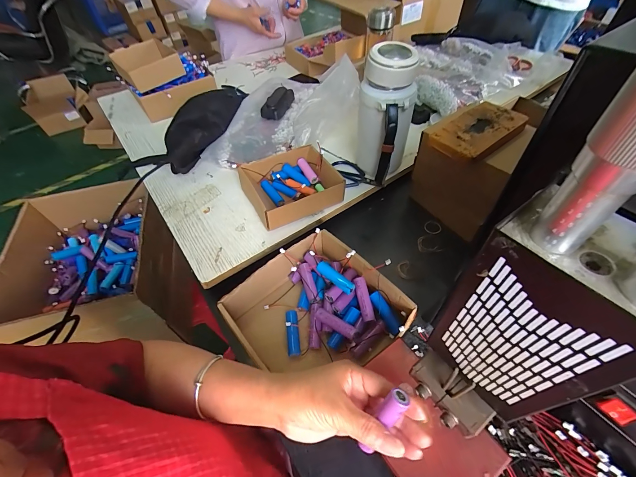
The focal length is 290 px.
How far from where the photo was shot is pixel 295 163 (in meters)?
0.614

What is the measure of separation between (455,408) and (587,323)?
13.4 cm

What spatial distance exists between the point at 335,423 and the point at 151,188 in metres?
0.595

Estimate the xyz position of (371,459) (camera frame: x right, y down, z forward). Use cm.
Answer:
(6.4, 26.2, 34.7)

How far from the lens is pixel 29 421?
179 millimetres

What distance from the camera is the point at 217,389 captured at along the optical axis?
287 millimetres

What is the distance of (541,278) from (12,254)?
0.875 metres

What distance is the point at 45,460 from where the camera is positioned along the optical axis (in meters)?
0.166

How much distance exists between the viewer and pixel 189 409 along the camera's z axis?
294 millimetres

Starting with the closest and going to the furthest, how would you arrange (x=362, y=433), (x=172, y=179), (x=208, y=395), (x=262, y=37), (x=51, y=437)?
(x=51, y=437) → (x=362, y=433) → (x=208, y=395) → (x=172, y=179) → (x=262, y=37)

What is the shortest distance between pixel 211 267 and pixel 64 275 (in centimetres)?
49.6

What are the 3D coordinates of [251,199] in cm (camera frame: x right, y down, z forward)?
(-13.9, -8.2, 60.8)

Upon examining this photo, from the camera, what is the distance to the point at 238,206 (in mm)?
587

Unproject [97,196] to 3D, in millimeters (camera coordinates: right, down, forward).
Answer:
(-563, -106, 747)

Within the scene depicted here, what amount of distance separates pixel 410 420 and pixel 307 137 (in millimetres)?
522

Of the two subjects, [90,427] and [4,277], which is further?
[4,277]

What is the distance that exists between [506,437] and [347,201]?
41.5 centimetres

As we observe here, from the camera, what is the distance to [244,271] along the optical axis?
0.510 meters

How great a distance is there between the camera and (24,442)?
0.168m

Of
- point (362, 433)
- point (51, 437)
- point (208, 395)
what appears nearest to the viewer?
point (51, 437)

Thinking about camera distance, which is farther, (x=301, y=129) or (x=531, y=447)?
(x=301, y=129)

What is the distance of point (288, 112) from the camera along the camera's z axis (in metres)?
0.693

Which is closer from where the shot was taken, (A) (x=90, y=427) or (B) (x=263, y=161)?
(A) (x=90, y=427)
